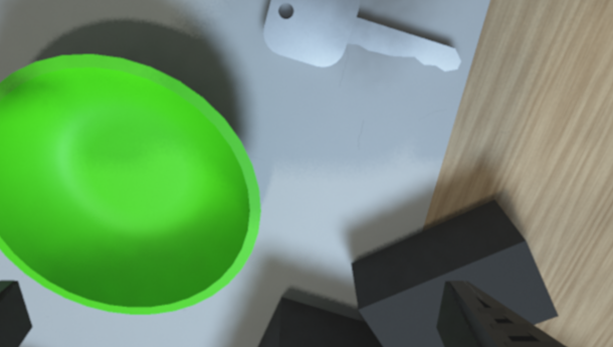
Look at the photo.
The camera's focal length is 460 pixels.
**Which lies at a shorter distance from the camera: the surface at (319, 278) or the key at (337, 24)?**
the key at (337, 24)

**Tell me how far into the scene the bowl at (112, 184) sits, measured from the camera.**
about 142 mm

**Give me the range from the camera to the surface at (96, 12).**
about 124 mm

